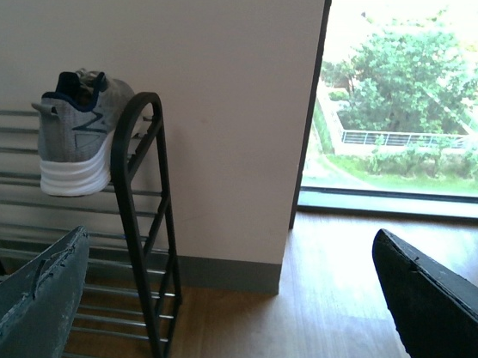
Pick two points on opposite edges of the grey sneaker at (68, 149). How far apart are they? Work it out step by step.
Physical span ≈ 16.4 cm
Edge pixels: (56, 195), (91, 71)
Apparent span = √((91 − 56)² + (195 − 71)²) = 129 px
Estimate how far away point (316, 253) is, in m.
1.01
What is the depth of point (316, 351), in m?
0.75
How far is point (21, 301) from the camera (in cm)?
6.8
